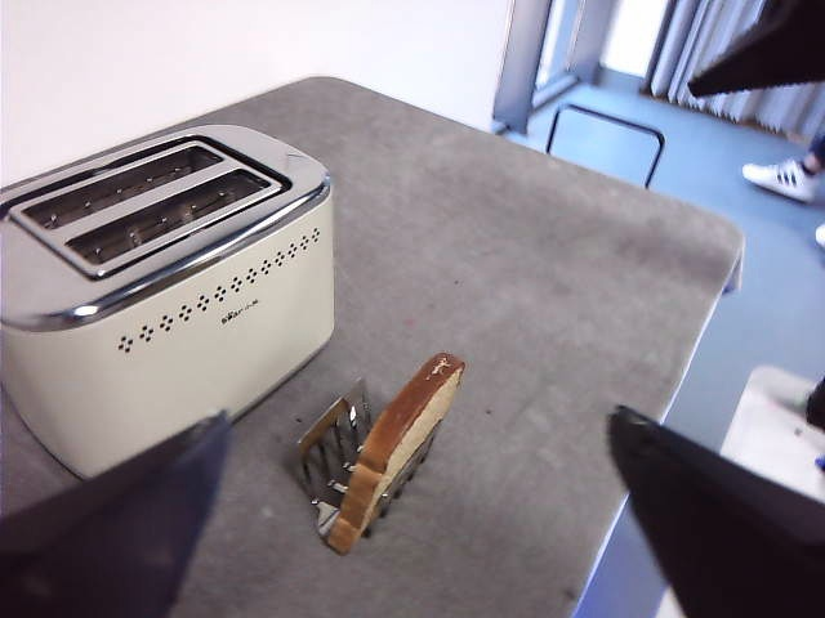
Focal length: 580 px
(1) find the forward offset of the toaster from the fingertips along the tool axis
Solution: about 235 millimetres
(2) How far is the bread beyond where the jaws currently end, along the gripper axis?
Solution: about 196 millimetres
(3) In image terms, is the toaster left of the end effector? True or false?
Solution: true
